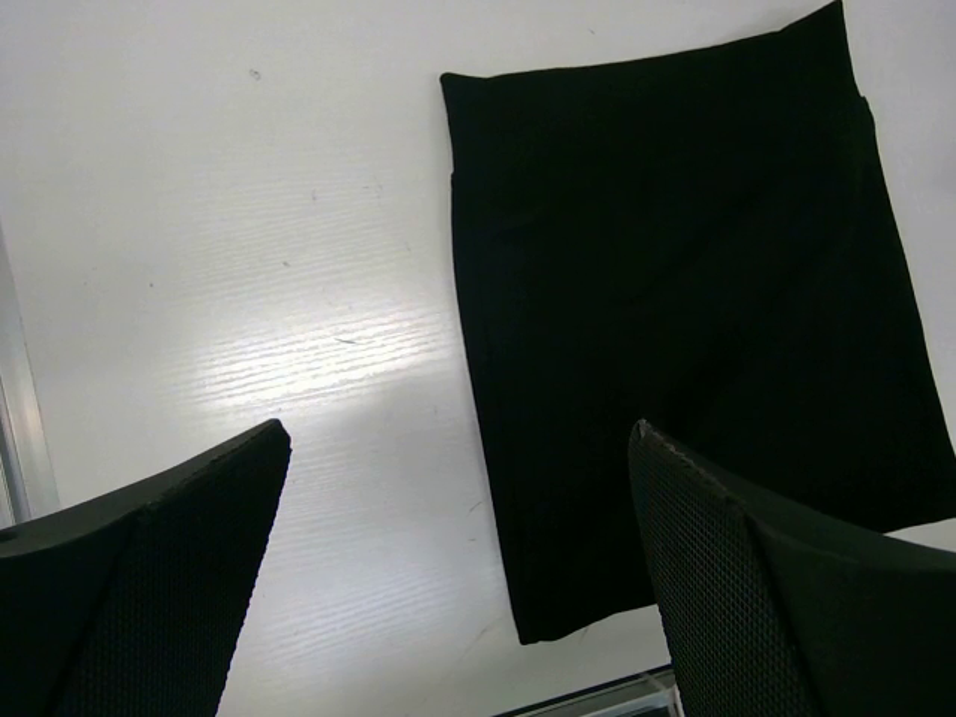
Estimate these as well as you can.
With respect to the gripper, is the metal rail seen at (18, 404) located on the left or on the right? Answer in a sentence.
To reach the metal rail seen at (18, 404), the hand has to go left.

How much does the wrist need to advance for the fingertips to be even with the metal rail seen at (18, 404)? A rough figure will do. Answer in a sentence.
Projected onto the approach axis, the distance from the fingertips to the metal rail seen at (18, 404) comes to 11 centimetres.

